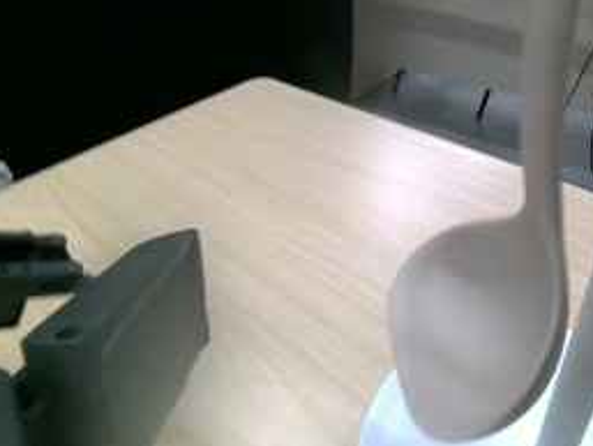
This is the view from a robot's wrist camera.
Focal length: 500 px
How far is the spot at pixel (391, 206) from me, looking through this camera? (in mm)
~476 millimeters.
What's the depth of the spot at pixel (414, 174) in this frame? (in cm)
~51 centimeters.
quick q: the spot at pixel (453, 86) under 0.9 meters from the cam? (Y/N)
N.
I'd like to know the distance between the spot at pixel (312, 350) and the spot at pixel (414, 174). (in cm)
~24 centimeters.
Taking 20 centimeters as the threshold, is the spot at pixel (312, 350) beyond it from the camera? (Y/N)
Y.
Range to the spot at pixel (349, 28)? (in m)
~1.37 meters.
